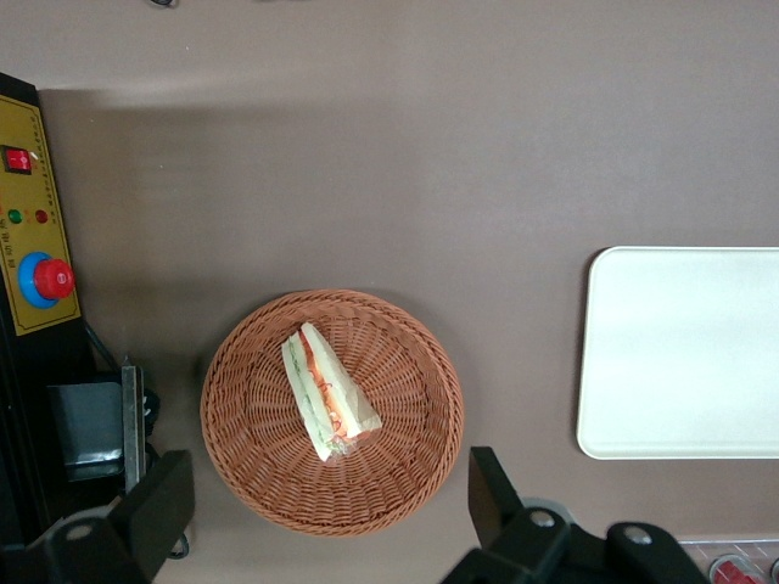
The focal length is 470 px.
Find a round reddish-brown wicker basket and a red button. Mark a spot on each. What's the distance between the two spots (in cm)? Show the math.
Round reddish-brown wicker basket: at (245, 451), depth ≈ 56.1 cm
Red button: at (40, 270), depth ≈ 47.0 cm
Gap in the image plane ≈ 27.5 cm
Depth gap = 56.1 − 47.0 = 9.1 cm
Straight-line distance = √(gap in the image plane² + depth gap²) = √(27.5² + 9.1²) = 29.0 cm
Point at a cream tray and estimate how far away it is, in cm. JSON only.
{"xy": [682, 353], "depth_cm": 57.3}
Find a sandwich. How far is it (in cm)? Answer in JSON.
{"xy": [330, 392], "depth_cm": 47.7}
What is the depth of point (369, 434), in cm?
57.2
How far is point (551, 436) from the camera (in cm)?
59.3
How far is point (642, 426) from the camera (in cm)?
58.8
